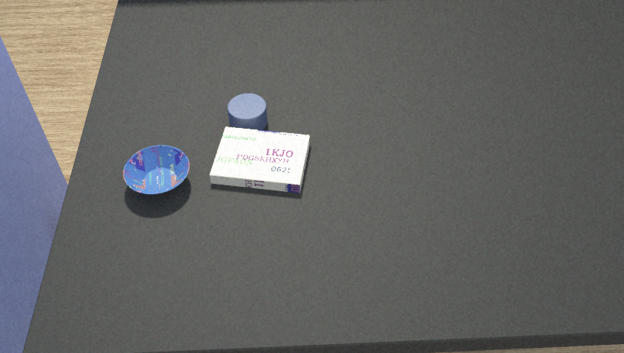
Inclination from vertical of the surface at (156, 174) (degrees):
90°
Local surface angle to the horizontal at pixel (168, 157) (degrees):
48°
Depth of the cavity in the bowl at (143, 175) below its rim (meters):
0.023 metres
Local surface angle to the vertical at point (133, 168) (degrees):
41°
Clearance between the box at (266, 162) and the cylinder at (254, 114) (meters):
0.005 metres
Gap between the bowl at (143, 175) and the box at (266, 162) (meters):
0.028 metres
